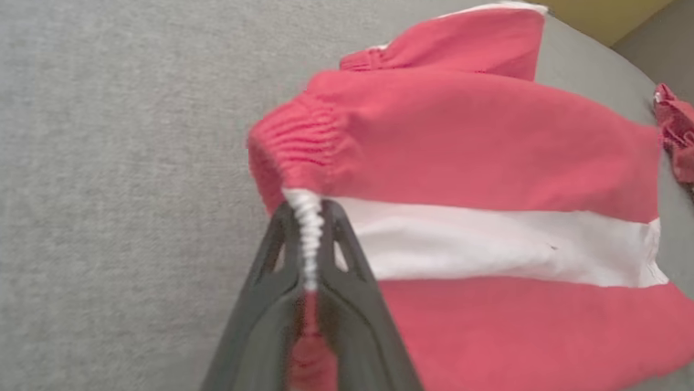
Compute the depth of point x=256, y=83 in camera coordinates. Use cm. 18.5 cm.
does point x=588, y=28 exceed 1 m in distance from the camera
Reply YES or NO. NO.
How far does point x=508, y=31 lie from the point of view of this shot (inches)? 8.1 in.
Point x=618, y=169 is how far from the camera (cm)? 22.5 cm.
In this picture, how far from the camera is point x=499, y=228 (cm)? 17.5 cm.
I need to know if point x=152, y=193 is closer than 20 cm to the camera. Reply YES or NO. YES.
